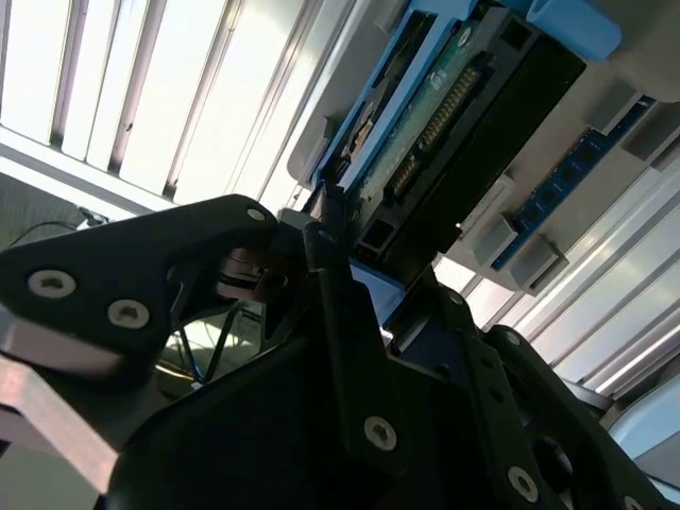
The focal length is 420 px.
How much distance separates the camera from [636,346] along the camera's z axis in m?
0.370

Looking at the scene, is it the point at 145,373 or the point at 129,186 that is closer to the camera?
the point at 145,373

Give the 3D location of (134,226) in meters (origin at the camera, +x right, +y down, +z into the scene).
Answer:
(-0.041, -0.005, 0.085)

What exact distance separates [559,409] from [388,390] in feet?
0.171

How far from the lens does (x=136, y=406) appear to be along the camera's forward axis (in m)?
0.064

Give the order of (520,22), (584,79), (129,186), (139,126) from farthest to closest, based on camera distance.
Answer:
(129,186)
(139,126)
(584,79)
(520,22)

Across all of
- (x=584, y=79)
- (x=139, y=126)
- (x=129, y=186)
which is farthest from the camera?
(x=129, y=186)

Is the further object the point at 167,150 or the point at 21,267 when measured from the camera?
the point at 167,150

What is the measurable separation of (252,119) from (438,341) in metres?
0.216

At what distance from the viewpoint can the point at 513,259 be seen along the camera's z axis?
1.026ft

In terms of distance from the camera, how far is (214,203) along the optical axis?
99mm

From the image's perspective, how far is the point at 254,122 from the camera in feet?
0.908

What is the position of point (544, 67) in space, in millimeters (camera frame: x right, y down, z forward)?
(48, -43, 98)

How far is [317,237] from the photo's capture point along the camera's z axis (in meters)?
0.112

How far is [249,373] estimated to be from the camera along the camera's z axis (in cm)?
7.3

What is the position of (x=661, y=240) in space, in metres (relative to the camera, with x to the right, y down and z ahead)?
(0.243, -0.009, 0.314)

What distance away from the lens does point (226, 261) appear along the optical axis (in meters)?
0.100

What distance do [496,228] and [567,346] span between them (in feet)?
0.514

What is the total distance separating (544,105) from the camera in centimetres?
10.2

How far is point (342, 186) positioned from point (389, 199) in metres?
0.046

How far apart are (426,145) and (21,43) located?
27.8 cm

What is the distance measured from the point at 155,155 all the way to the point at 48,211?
1224 mm

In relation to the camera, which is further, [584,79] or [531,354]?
[584,79]
